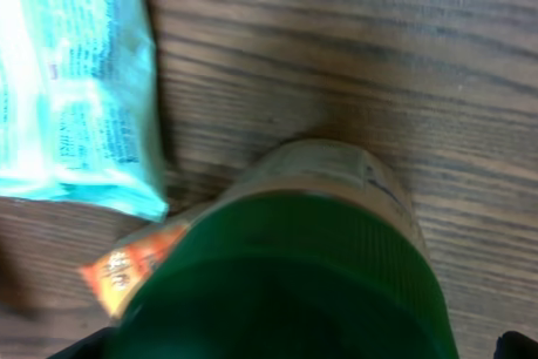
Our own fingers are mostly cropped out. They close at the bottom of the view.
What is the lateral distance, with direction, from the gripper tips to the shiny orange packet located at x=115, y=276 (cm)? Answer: 7.2 cm left.
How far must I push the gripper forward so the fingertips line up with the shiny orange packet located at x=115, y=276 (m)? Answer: Around 0.042 m.
